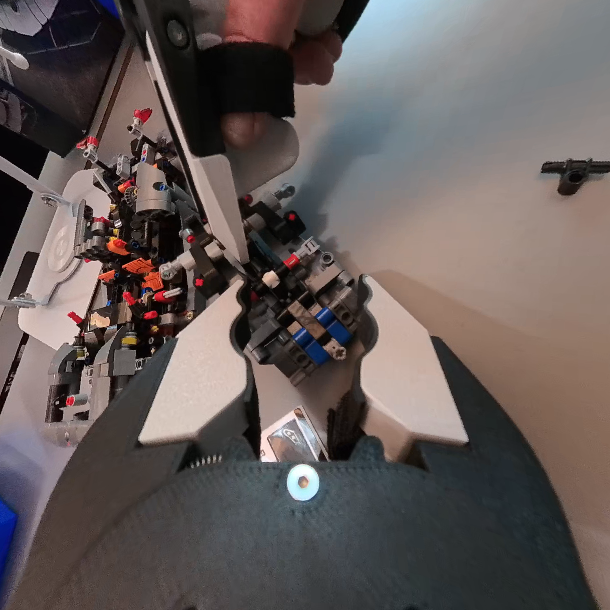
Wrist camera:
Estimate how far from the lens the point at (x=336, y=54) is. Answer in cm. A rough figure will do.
That's 14 centimeters.
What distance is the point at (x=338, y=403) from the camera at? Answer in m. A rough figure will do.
The point at (x=338, y=403) sits about 0.14 meters away.
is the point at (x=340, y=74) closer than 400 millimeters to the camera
yes
